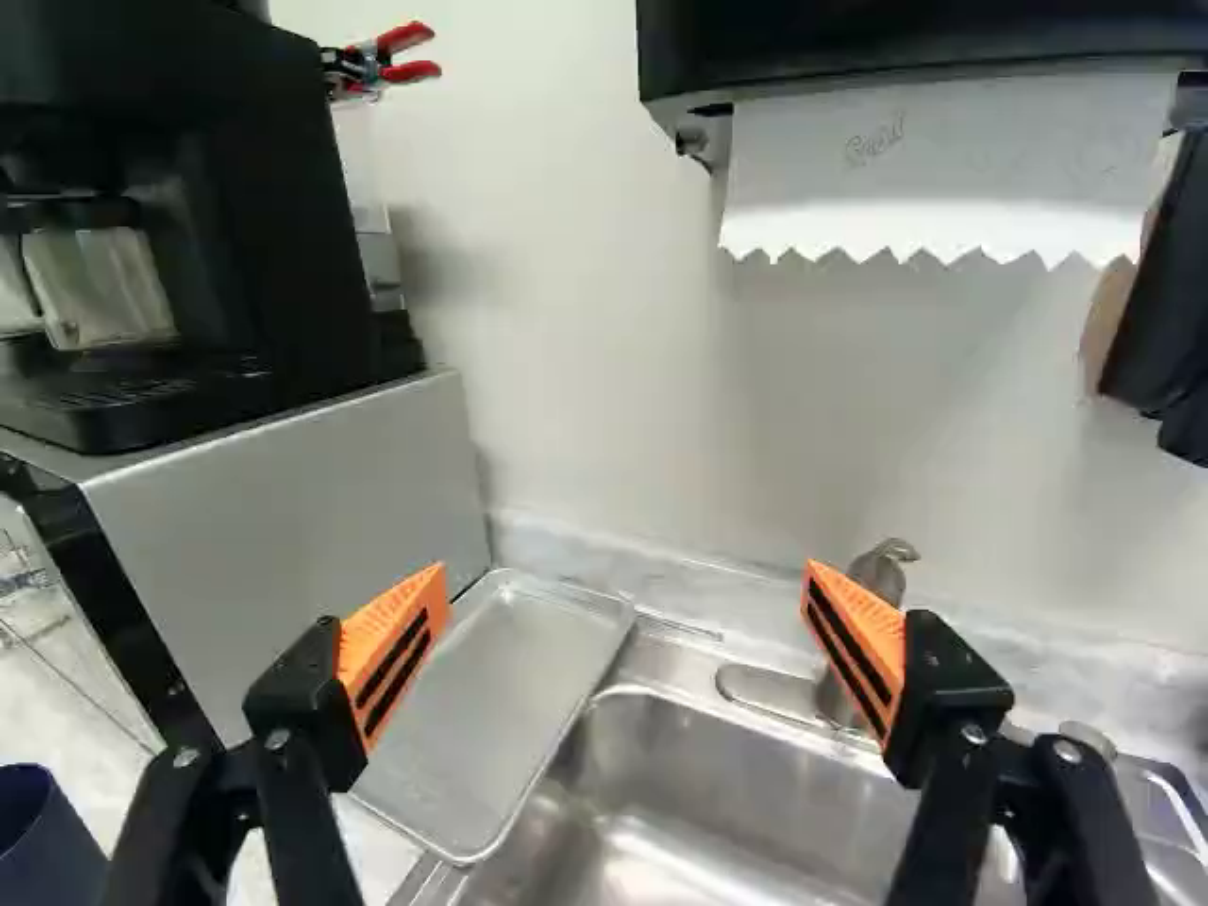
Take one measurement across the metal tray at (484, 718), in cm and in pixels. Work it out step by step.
Real size ≈ 32.9 cm
Edges: (416, 838), (561, 584)
Apparent size = √((561 − 416)² + (838 − 584)²) = 292 px
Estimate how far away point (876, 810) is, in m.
0.432
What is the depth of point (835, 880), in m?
0.471
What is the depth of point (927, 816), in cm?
8.8
